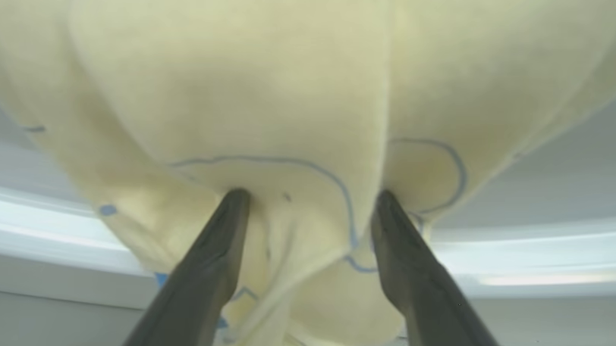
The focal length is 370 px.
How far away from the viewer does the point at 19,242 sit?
14.5cm

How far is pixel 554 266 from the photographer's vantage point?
0.121 m

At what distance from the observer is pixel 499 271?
4.99 inches

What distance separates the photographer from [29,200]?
0.144m

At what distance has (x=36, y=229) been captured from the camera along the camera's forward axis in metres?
0.146
